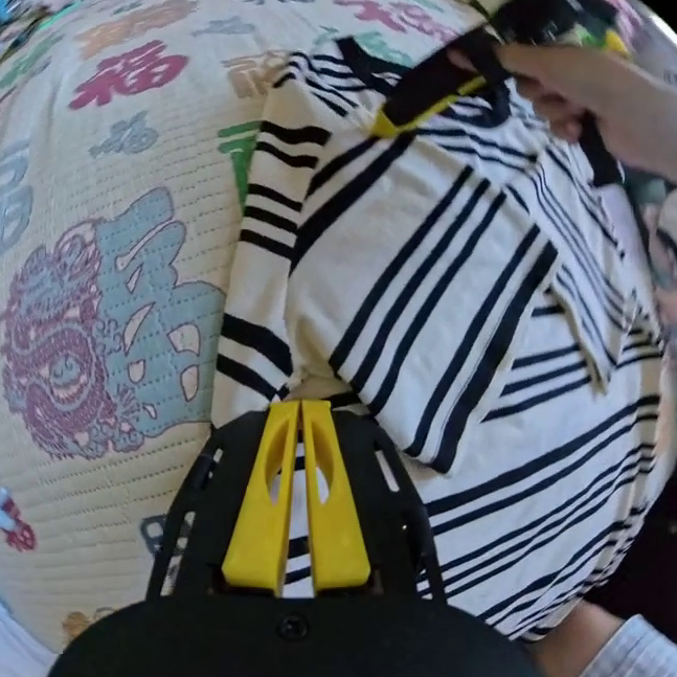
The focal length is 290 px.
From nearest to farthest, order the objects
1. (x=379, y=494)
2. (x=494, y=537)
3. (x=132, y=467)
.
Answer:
1. (x=379, y=494)
2. (x=132, y=467)
3. (x=494, y=537)

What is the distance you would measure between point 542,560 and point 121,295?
1.218 feet

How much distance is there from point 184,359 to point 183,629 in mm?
126

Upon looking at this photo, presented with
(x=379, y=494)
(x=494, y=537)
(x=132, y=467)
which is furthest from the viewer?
(x=494, y=537)

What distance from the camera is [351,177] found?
17.2 centimetres

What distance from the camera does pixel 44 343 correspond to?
11.9cm

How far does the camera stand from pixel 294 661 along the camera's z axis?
0.029m

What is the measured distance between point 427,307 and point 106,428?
0.194 m

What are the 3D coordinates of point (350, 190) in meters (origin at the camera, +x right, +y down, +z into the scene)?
(0.009, -0.090, 0.170)

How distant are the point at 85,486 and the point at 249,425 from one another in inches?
4.94

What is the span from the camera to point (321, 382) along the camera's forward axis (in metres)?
0.150

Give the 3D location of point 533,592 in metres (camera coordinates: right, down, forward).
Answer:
(0.192, 0.215, 0.168)

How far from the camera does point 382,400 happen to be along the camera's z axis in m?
0.148

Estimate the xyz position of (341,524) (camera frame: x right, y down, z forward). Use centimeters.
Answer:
(0.2, 4.7, 6.5)

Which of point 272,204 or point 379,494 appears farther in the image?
point 272,204

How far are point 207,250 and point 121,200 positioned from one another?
7.4cm

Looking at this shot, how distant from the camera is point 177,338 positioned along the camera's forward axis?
0.138 m

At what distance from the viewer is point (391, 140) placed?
184 mm

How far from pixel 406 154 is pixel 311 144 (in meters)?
0.065

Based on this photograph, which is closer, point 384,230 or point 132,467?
point 132,467

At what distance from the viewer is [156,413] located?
13.0 cm

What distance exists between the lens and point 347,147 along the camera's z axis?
0.176 m
